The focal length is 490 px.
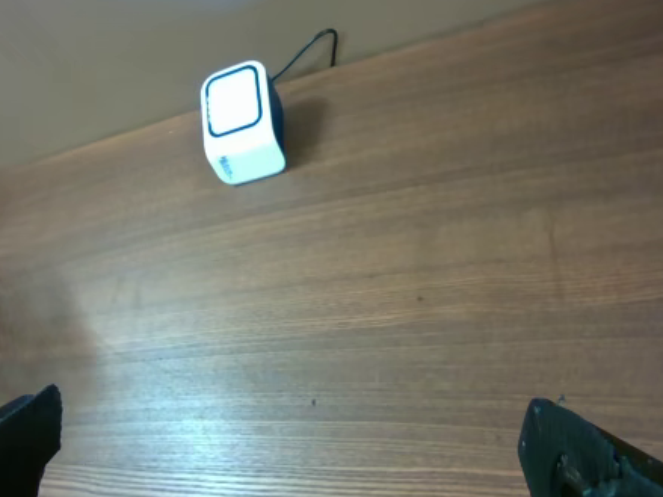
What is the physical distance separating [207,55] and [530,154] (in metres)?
0.430

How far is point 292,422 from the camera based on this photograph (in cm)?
42.5

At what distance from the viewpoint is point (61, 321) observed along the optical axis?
58.5 cm

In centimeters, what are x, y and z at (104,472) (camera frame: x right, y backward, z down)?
(-21.9, -45.6, 21.7)

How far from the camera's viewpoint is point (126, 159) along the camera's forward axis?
719mm

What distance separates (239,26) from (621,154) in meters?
0.453

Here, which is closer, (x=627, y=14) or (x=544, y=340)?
(x=544, y=340)

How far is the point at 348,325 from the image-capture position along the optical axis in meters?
0.457

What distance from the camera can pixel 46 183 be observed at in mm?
768

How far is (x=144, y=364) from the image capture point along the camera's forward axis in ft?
1.666

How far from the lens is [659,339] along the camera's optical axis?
37.2 cm

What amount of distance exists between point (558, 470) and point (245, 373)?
15.93 inches

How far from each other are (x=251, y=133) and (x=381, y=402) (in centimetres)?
32.3

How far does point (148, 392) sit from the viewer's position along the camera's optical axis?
489 millimetres

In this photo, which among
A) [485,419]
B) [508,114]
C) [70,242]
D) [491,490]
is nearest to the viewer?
[491,490]

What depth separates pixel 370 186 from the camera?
0.535 meters

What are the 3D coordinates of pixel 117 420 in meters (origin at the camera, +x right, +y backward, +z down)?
(-0.219, -0.482, 0.176)

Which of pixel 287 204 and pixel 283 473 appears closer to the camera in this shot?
pixel 283 473

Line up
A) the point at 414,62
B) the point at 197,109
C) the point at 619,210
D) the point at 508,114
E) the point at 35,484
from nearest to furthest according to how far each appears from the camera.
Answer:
1. the point at 35,484
2. the point at 619,210
3. the point at 508,114
4. the point at 414,62
5. the point at 197,109

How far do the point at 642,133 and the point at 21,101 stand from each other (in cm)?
80.4

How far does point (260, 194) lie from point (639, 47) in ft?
1.383

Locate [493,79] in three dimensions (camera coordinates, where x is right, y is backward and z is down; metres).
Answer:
(0.177, -0.557, -0.188)
